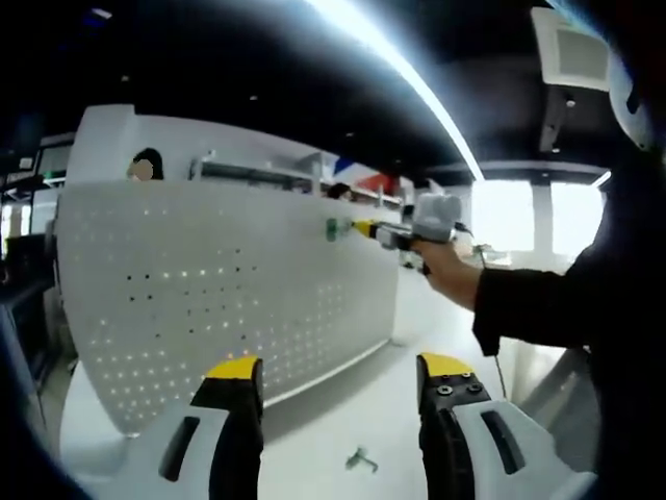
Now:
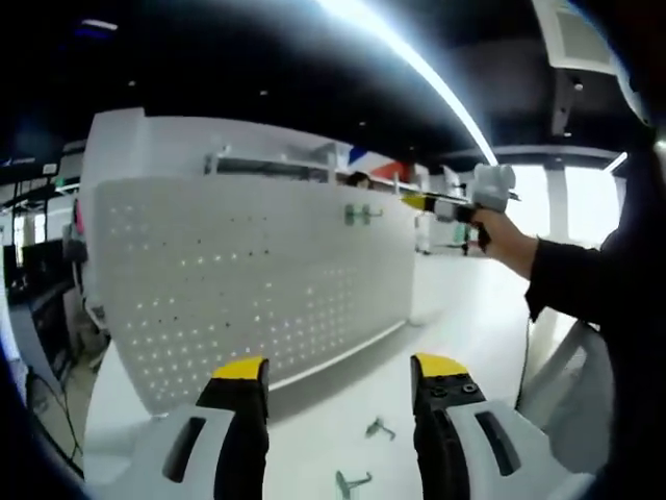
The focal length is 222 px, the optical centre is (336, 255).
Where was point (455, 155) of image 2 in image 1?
[441, 169]
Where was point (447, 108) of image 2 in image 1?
[437, 122]
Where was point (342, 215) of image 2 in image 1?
[324, 229]
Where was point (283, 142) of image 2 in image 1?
[270, 149]
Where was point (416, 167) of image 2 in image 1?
[401, 180]
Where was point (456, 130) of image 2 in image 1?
[443, 144]
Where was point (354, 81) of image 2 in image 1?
[344, 91]
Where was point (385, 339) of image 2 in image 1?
[366, 360]
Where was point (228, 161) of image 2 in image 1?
[212, 166]
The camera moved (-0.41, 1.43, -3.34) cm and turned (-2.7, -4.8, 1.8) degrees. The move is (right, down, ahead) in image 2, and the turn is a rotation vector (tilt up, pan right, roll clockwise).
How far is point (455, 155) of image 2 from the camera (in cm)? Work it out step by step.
In image 1: (441, 169)
Lens distortion: too large to triangulate
Depth by eye ≈ 441.4 cm
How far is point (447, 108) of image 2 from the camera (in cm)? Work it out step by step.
In image 1: (437, 122)
Lens distortion: too large to triangulate
Depth by eye ≈ 263.4 cm
